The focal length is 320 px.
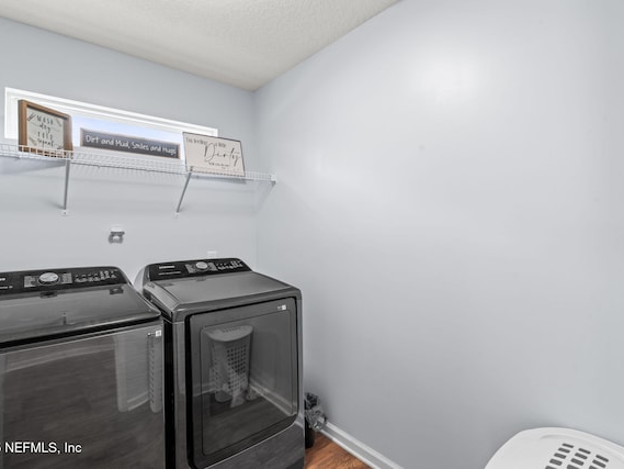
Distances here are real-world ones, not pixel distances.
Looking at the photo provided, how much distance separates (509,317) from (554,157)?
25.4 inches

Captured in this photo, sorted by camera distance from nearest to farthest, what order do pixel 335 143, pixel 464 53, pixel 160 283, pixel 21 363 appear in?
1. pixel 21 363
2. pixel 464 53
3. pixel 160 283
4. pixel 335 143

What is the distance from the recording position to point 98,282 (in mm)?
1627

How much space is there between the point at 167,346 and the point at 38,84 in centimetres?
171

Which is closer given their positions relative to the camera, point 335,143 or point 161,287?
point 161,287

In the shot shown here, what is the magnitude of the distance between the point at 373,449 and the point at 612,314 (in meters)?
1.39

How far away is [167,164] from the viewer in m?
2.33

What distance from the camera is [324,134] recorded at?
6.90ft

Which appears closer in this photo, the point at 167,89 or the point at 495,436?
the point at 495,436

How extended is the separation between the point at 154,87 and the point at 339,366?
7.51ft

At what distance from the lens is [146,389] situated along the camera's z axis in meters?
1.23

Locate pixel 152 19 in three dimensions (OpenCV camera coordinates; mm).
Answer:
(-879, -1187, 1755)

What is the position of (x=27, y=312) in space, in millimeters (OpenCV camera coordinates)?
(-1050, 288, 1173)

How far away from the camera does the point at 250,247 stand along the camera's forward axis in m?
2.75

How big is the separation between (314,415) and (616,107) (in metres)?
2.10

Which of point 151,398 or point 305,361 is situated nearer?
point 151,398

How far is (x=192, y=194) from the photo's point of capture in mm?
2426

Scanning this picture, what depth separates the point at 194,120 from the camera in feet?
7.98

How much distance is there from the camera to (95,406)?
1.11 meters

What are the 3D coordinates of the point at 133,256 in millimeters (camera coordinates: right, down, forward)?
(-1206, 148, 2142)

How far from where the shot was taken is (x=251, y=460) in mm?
1516

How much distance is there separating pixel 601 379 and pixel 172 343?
5.26ft

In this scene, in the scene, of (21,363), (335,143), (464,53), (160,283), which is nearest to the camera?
(21,363)
